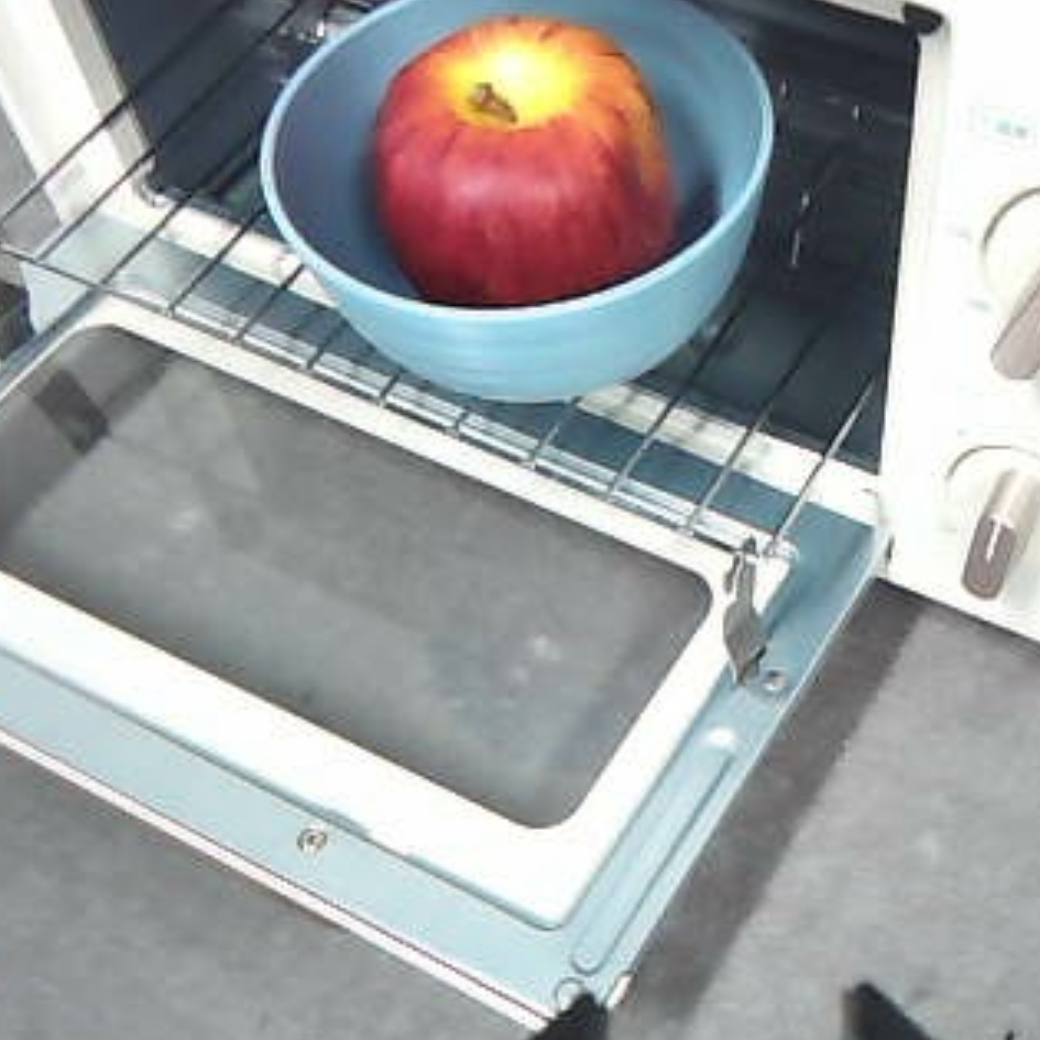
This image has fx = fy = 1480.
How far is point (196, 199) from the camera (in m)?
0.458
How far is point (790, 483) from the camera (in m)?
0.410
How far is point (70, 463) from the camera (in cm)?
47.9
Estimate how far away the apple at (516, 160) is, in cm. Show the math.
Physical size: about 6.8 cm
Endpoints: (373, 184), (660, 136)
Apparent size = sqrt((660 - 373)^2 + (184 - 136)^2) = 291 px
Distance from the camera = focal length * physical size / apparent size = 1480 * 6.8 / 291 = 34.6 cm
